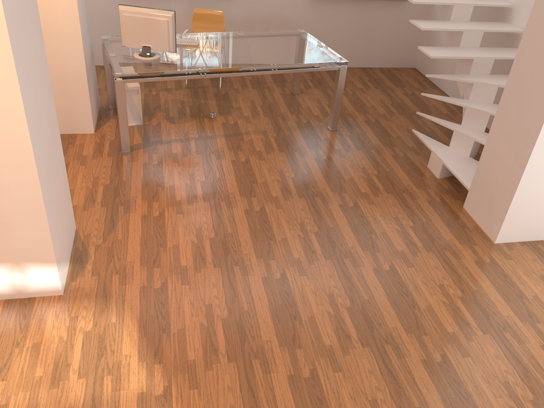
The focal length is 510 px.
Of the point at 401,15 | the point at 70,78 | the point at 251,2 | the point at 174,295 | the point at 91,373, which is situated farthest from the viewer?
the point at 401,15

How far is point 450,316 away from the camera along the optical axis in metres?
3.30

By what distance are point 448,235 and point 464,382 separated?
141 cm

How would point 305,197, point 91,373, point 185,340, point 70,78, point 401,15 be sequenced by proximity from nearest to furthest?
point 91,373 → point 185,340 → point 305,197 → point 70,78 → point 401,15

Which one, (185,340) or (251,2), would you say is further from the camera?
(251,2)

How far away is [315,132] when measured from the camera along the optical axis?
17.6ft

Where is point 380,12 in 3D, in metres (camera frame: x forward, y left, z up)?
(6.83, -1.45, 2.56)

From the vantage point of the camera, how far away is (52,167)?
10.1 ft

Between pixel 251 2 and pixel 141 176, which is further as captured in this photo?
pixel 251 2

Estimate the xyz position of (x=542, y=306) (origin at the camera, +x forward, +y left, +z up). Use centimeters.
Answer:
(344, -182, -69)

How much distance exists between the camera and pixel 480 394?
2819mm

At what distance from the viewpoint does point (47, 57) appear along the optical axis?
450 cm

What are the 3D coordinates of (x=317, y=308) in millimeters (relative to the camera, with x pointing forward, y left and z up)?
(3268, -293, -665)

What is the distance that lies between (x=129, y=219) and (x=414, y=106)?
383cm

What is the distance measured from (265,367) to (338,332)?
0.52m

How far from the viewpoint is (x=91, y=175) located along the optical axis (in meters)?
4.35

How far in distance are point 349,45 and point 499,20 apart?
205cm

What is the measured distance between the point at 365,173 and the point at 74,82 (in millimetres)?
2795

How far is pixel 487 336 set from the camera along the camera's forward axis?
3.17 meters

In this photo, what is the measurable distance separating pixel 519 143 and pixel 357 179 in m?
1.41

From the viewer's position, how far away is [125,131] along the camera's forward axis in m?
4.61

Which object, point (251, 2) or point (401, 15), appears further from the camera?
point (401, 15)

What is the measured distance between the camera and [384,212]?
4226mm
